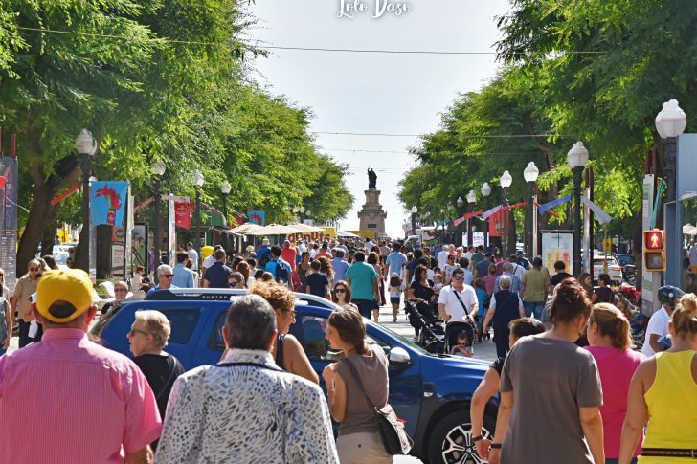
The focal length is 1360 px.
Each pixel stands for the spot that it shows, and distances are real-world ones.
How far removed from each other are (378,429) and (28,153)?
2756 centimetres

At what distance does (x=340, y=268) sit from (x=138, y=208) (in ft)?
38.3

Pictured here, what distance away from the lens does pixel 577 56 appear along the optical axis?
35.0 m

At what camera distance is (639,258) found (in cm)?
3477

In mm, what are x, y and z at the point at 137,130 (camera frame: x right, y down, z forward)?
(-4925, -2368, 31787)

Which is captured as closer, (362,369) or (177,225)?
(362,369)

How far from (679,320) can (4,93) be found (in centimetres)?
2318

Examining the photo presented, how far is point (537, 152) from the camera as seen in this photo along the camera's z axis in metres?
59.9

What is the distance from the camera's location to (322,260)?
2652 cm

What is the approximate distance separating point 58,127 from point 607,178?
19.4 metres

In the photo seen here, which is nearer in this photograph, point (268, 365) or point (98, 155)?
point (268, 365)

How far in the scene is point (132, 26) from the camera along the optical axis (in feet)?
98.6

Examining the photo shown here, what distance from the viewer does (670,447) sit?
682 cm

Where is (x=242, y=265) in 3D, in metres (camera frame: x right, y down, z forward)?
(-1.62, 0.51, 20.90)

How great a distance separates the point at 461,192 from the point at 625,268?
82.8 feet

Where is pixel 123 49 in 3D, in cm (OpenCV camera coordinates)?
(-486, -396, 2950)

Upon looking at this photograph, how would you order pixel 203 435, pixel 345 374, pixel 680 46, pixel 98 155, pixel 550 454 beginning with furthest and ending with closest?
1. pixel 98 155
2. pixel 680 46
3. pixel 345 374
4. pixel 550 454
5. pixel 203 435

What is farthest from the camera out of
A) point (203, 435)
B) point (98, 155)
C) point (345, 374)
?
point (98, 155)

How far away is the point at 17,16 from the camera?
89.3ft

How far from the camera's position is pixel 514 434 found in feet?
22.0

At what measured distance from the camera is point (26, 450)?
503 centimetres

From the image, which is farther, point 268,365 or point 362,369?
point 362,369

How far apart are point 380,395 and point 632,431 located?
5.01ft
